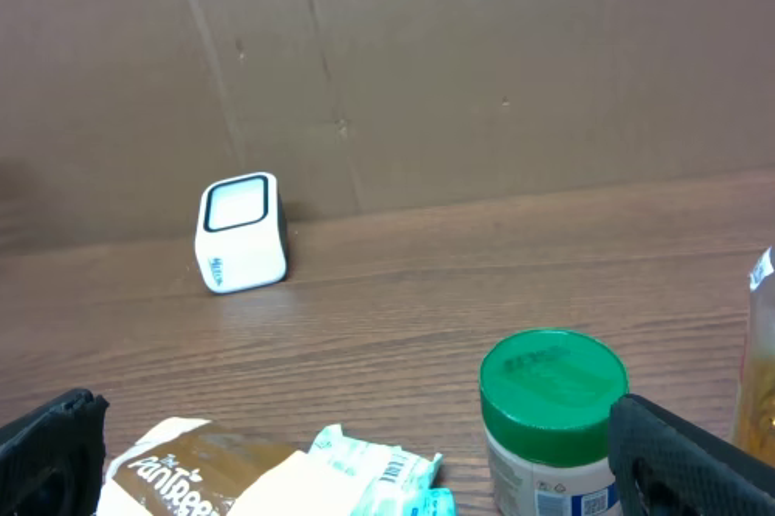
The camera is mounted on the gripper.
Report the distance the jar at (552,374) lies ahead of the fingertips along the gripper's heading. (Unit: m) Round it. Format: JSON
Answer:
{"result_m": 0.11}
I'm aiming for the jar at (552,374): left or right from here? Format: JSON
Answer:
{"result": "right"}
